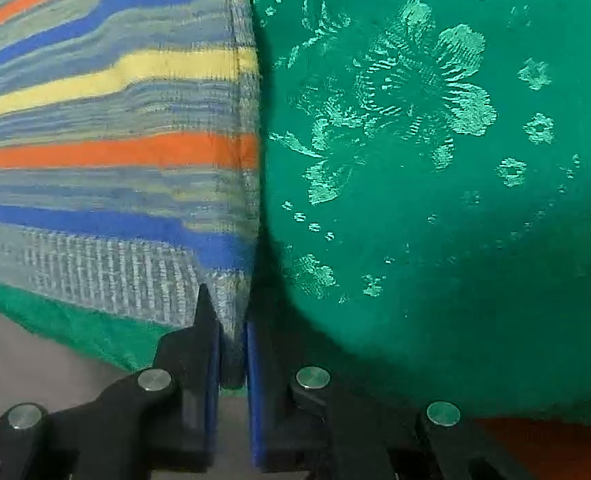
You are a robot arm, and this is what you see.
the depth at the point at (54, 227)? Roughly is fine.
The depth is 14 cm.
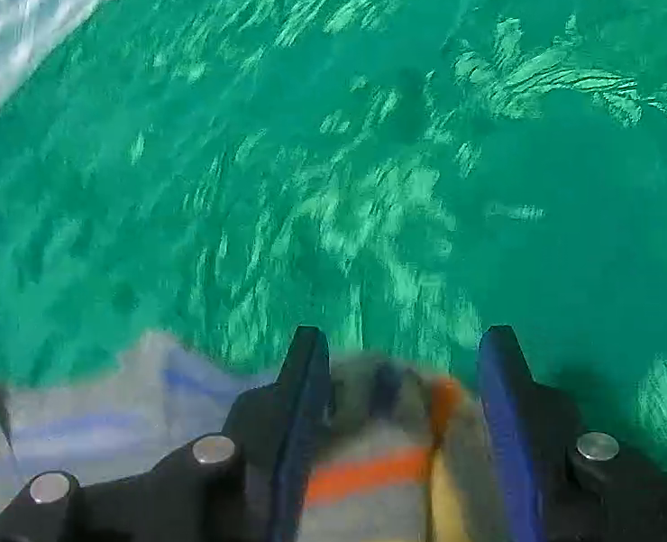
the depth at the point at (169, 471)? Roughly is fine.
The depth is 8 cm.
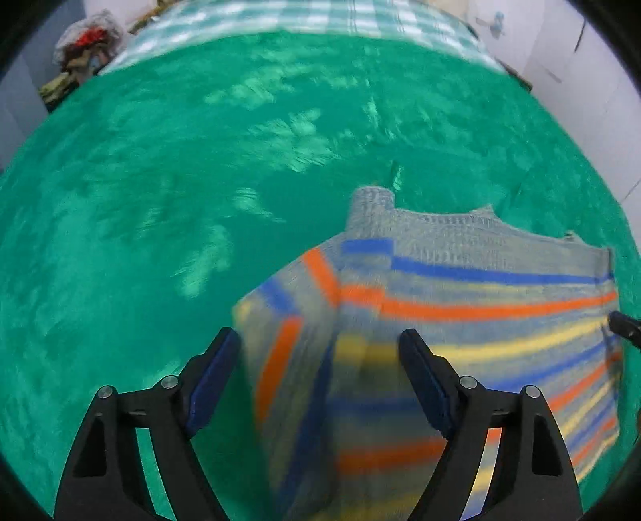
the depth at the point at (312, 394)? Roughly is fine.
The depth is 10 cm.
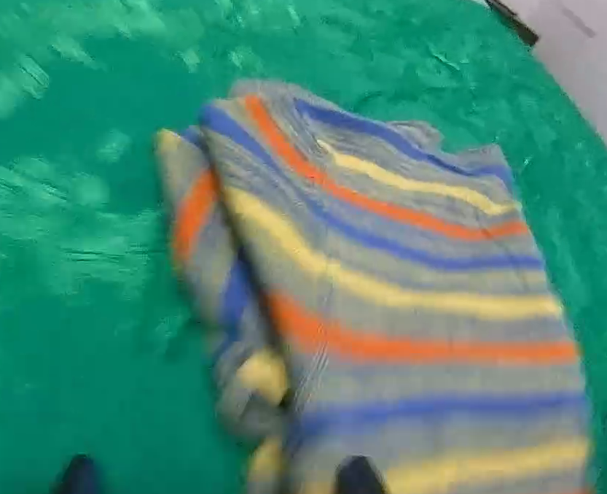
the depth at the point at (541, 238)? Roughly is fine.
The depth is 31 cm.
